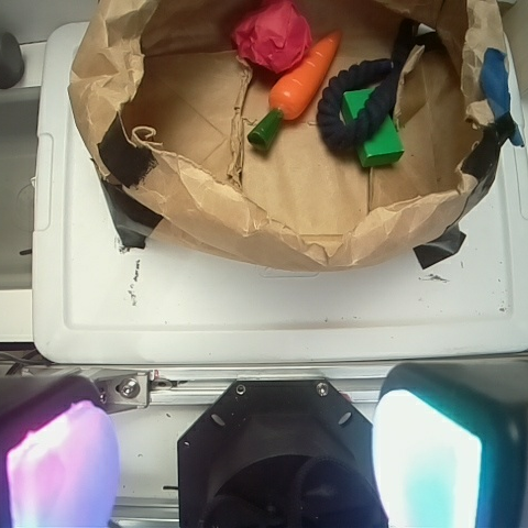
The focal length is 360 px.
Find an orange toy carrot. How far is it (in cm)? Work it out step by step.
Pixel: (290, 94)
Edges: (283, 75), (309, 100)
Size in the image = sqrt((309 - 283)^2 + (100 - 75)^2) = 36 px
Real size ≈ 2.8 cm
Depth = focal length * real size / size in the image = 360 * 2.8 / 36 = 28.0 cm
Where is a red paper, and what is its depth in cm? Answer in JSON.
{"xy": [274, 37], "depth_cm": 25.4}
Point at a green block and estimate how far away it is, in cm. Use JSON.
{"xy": [382, 149], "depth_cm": 26.3}
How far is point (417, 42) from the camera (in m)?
0.277
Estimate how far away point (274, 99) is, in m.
0.275
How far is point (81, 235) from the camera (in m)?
0.305
